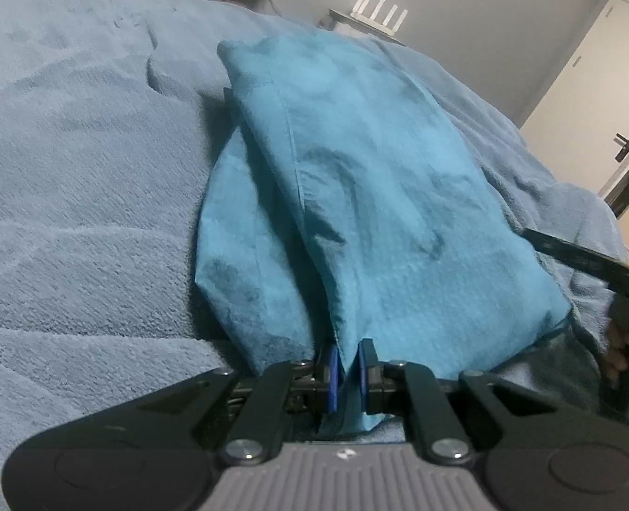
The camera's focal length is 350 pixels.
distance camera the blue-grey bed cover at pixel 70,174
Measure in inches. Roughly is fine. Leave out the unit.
8
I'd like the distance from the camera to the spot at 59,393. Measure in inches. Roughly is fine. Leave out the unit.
5
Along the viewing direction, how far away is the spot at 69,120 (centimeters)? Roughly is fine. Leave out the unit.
23
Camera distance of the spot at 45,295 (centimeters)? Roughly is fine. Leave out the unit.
14
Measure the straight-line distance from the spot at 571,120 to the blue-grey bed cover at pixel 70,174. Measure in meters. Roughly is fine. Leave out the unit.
2.90
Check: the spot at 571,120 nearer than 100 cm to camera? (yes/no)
no
